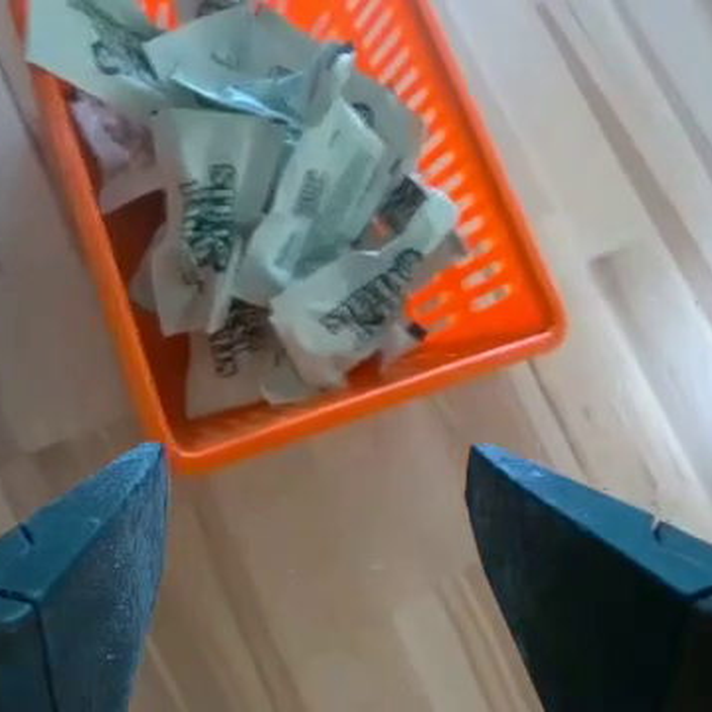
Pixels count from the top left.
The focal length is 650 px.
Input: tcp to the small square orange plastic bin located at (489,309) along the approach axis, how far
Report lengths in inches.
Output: 3.3 inches
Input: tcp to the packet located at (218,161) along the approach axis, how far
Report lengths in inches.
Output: 3.0 inches
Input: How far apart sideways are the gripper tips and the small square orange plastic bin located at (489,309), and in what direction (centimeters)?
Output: Right by 5.4 centimeters
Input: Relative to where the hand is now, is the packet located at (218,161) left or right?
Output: Left
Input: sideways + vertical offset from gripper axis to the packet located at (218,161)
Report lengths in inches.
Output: Left by 0.9 inches / up by 1.8 inches
